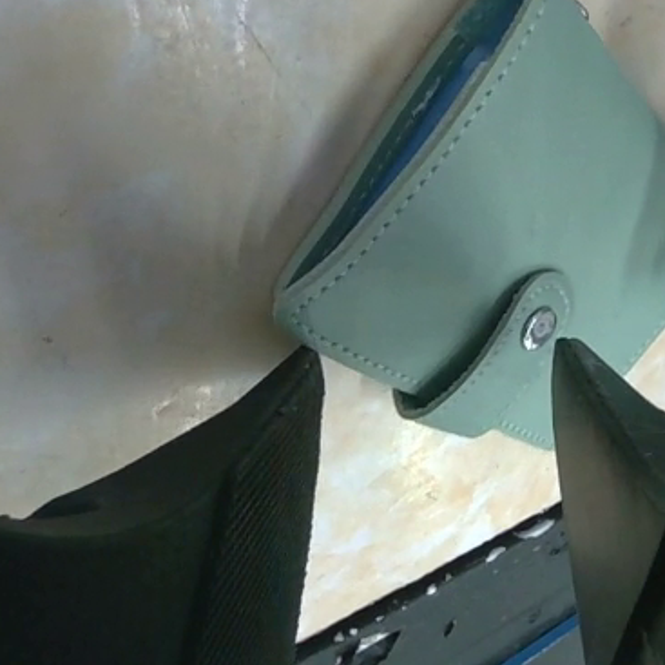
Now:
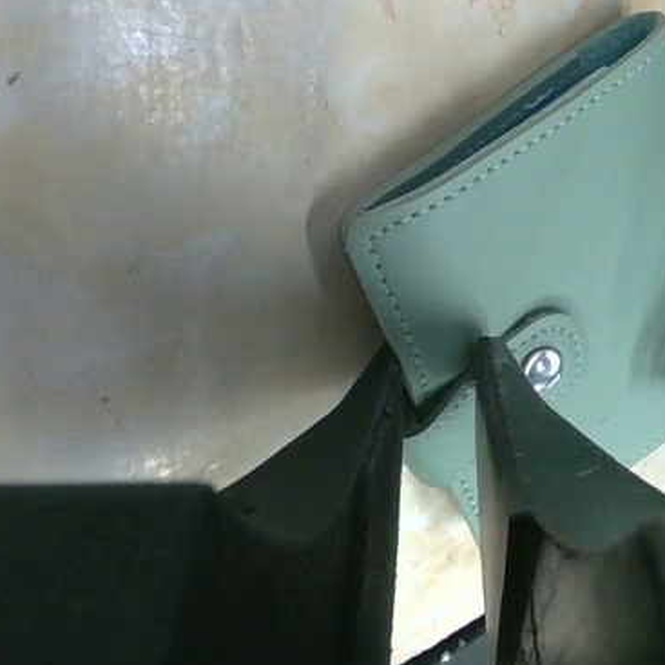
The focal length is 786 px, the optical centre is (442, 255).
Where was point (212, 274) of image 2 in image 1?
[150, 217]
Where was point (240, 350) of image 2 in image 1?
[186, 292]
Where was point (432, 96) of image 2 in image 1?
[377, 35]
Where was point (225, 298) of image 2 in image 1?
[166, 240]
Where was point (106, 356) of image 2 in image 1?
[44, 297]
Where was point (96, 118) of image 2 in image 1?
[10, 62]
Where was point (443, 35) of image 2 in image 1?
out of view
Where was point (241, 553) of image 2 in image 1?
on the gripper
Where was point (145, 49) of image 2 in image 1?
out of view
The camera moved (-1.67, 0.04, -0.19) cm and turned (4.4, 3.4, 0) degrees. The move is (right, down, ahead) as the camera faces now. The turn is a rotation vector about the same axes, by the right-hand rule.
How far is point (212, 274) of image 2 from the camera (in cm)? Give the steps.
Same point in image 1: (150, 217)
Lens distortion: small
With the camera's turn undone = (150, 217) rotated by (-4.4, -3.4, 0) degrees = (96, 277)
Shift in x = 96 - 212 = -116 px
Pixels from centre = 96 - 442 = -346 px
Depth = (focal length * move right - pixels from centre * move ahead) / shift = (786 * (-1.67) - (-346) * (-0.19)) / (-116) = (-1312.62 - 65.74) / (-116) = -1378.36 / (-116) = 11.9 cm
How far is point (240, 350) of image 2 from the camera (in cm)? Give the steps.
Same point in image 1: (186, 292)
Lens distortion: small
With the camera's turn undone = (186, 292) rotated by (-4.4, -3.4, 0) degrees = (131, 354)
Shift in x = 131 - 240 = -109 px
Pixels from centre = 131 - 442 = -311 px
Depth = (focal length * move right - pixels from centre * move ahead) / shift = (786 * (-1.67) - (-311) * (-0.19)) / (-109) = (-1312.62 - 59.09) / (-109) = -1371.71 / (-109) = 12.6 cm
